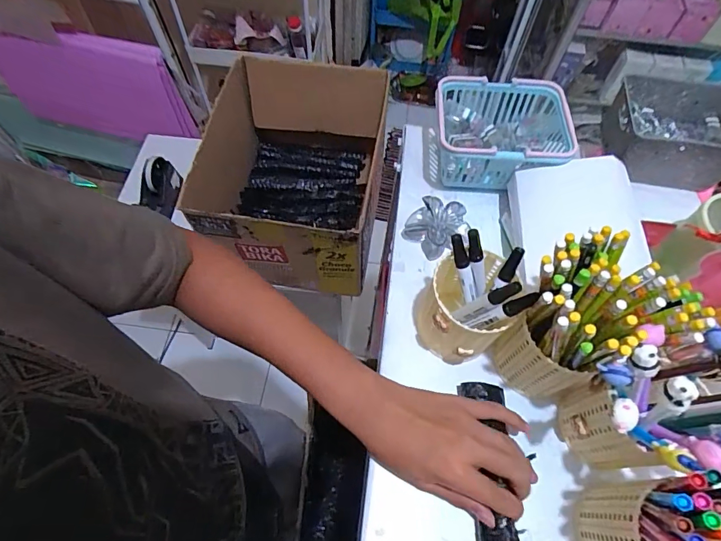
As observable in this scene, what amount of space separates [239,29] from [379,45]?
116.0 cm

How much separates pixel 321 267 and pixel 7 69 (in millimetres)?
1137

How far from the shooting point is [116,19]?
1.01 m

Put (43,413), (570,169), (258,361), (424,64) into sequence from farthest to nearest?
1. (424,64)
2. (258,361)
3. (570,169)
4. (43,413)

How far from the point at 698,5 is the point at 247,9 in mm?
1149

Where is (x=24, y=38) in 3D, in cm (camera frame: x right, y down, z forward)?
(-86.0, -59.3, 108.9)

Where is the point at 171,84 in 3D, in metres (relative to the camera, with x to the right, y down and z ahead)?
(-0.513, -0.503, 1.153)

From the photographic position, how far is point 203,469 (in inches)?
17.77

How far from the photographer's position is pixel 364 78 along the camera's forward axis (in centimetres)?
84.3

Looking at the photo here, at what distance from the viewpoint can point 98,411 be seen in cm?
31.9

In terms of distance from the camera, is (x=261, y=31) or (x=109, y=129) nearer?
(x=261, y=31)

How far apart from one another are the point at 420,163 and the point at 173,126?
0.98 m

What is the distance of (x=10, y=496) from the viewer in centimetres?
24.6

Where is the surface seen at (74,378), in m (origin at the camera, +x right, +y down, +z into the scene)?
(-0.207, 0.078, 0.308)

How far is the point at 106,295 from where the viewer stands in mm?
365

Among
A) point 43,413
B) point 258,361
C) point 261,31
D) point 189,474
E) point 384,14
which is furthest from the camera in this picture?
point 384,14

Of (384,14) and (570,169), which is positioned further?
(384,14)

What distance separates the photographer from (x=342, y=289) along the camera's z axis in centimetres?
87.0

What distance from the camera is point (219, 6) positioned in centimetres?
98.3

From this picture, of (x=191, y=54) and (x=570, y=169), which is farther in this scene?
(x=191, y=54)

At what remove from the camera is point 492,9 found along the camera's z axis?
178.7cm

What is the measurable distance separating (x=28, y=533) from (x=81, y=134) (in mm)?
1469

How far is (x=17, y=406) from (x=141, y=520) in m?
0.16
